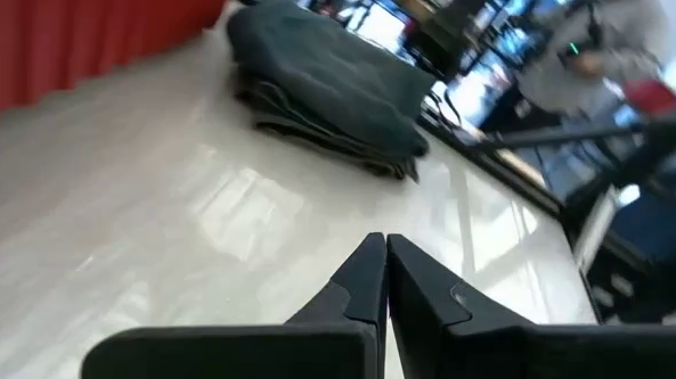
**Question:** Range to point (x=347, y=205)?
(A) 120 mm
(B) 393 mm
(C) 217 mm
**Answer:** B

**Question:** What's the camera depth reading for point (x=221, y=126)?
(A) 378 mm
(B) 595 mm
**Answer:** A

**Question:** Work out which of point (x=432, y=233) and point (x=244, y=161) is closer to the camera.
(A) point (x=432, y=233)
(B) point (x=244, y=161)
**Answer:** B

